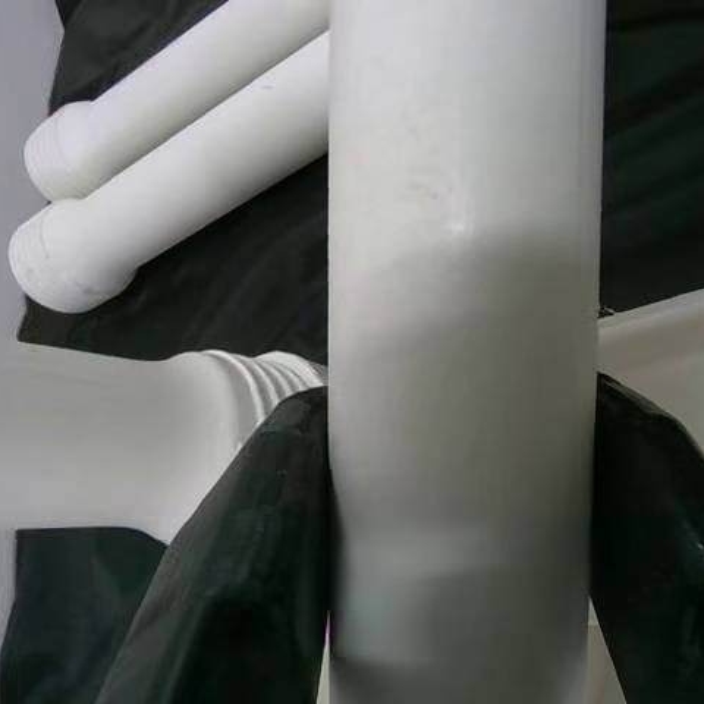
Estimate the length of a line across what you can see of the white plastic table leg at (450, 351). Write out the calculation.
True span ≈ 3.3 cm
Edges: (330, 350), (594, 353)
Span in the image = √((594 − 330)² + (353 − 350)²) = 264 px
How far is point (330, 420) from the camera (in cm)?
7.7
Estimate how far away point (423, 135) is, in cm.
6.7
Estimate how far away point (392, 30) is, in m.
0.068
